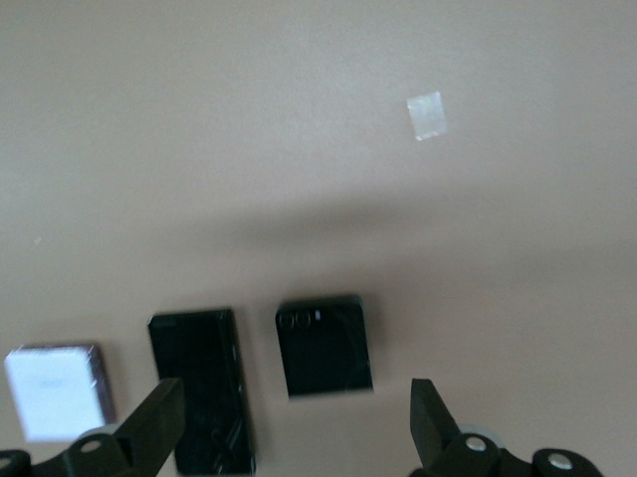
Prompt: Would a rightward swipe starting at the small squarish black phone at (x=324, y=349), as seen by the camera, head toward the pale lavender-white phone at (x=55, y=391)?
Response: no

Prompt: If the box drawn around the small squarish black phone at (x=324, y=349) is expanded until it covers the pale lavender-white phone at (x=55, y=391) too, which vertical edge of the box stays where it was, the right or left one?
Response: right

